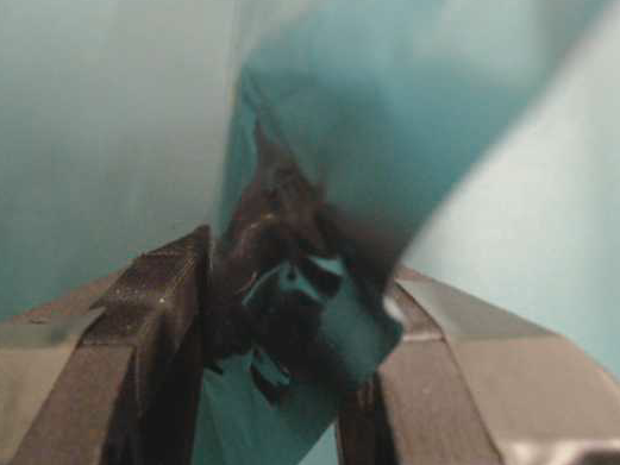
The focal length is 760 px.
Relative to the camera, is the spot at (613, 45) nearer than the spot at (108, 400)?
No
Find the distance between the spot at (39, 56) and the camera. Tell me briefly.
Depth: 15.3 cm.
Let me know the depth of the spot at (567, 293). Answer in a sentence.
It's roughly 15.0 cm from the lens.
Which is closer to the camera if you compare the spot at (449, 459) and the spot at (125, 79)? Answer in a sentence.
It looks like the spot at (449, 459) is nearer.
For this image, determine the depth of the spot at (503, 428). Answer in a sentence.
The camera is 6.9 cm from the spot at (503, 428).
Please determine how far apart the spot at (567, 293) and the spot at (503, 428) are. Tell me briefly.
Roughly 8.7 cm in a straight line.
